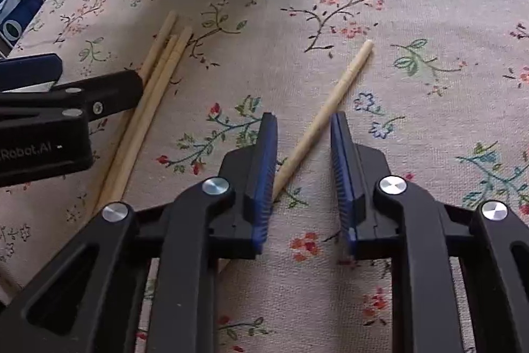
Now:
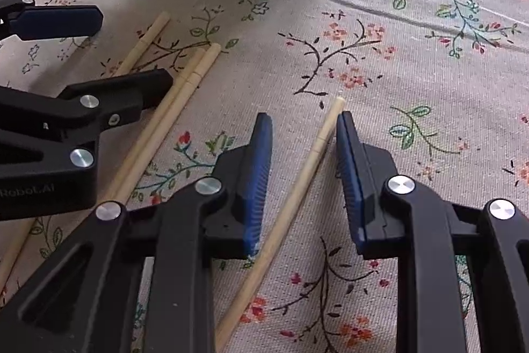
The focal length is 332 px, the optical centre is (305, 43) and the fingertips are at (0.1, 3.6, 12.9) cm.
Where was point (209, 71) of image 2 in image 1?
[226, 51]
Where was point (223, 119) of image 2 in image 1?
[246, 85]
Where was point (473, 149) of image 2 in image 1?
[472, 64]
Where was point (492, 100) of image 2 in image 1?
[480, 24]
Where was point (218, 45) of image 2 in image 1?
[229, 30]
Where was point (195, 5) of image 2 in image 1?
[202, 3]
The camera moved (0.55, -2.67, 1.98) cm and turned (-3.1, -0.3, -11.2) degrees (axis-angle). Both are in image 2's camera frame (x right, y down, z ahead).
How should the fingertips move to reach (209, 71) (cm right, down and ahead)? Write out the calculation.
Same point in image 1: (226, 51)
Lens distortion: small
Corrected for the turn = (226, 51) rotated by (3.1, 0.3, 11.2) degrees = (229, 18)
Disparity in y = 18 − 71 = -53 px
Pixels from centre = 18 − 43 = -25 px
Depth = (focal length × move down − pixels from centre × move ahead) / disparity = (332 × (-2.67) − (-25) × 1.98) / (-53) = (-886.44 − (-49.5)) / (-53) = -836.94 / (-53) = 15.8 cm
Right of the camera = (x − centre x) × depth / focal length = (209 − 305) × 15.8 / 332 = -4.6 cm
Down from the camera = (y − centre y) × depth / focal length = (71 − 43) × 15.8 / 332 = 1.3 cm
Offset = (right, down, depth) − fingertips = (-4.6, 1.3, 15.8) − (0.1, 3.6, 12.9) = (-4.7, -2.3, 2.9) cm
Would the fingertips close on that exact spot? no
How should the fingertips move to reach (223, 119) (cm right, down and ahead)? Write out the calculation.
Same point in image 1: (246, 85)
Lens distortion: small
Corrected for the turn = (246, 85) rotated by (3.1, 0.3, 11.2) degrees = (243, 55)
Disparity in y = 55 − 119 = -64 px
Pixels from centre = 55 − 43 = 12 px
Depth = (focal length × move down − pixels from centre × move ahead) / disparity = (332 × (-2.67) − 12 × 1.98) / (-64) = (-886.44 − 23.76) / (-64) = -910.2 / (-64) = 14.2 cm
Right of the camera ≈ -3.7 cm
Down from the camera ≈ 3.4 cm
Offset = (right, down, depth) − fingertips = (-3.7, 3.4, 14.2) − (0.1, 3.6, 12.9) = (-3.8, -0.2, 1.3) cm
Would the fingertips close on that exact spot? maybe
